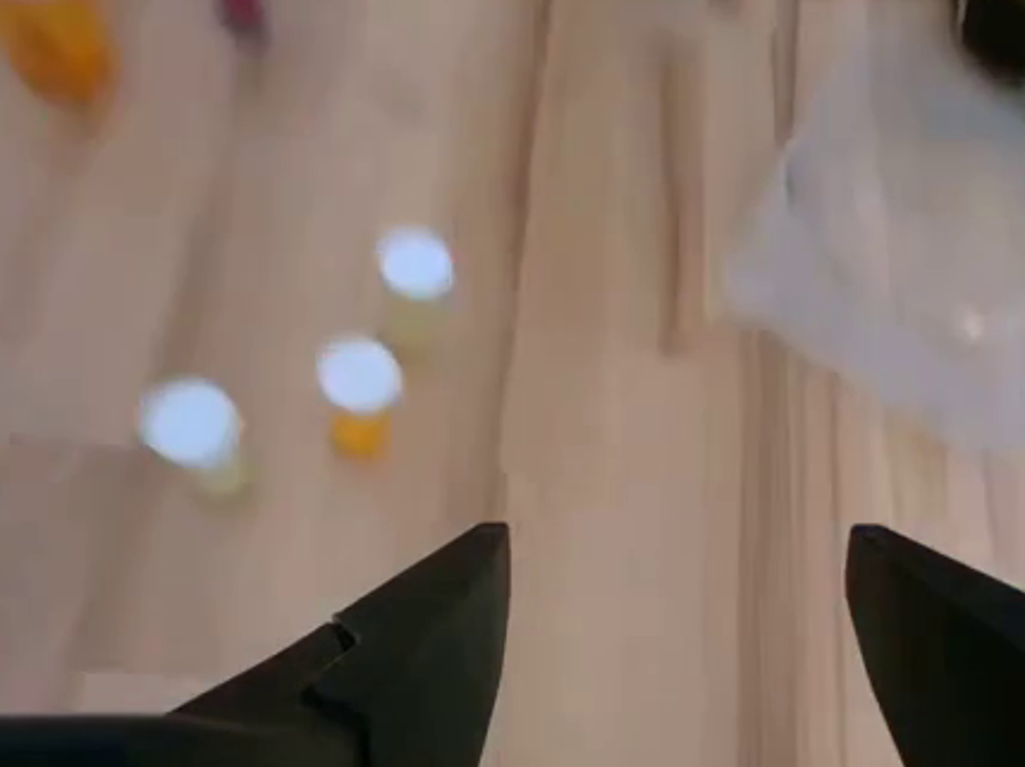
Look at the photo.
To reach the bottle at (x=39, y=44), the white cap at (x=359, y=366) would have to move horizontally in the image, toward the left.
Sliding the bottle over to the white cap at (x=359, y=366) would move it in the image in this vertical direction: down.
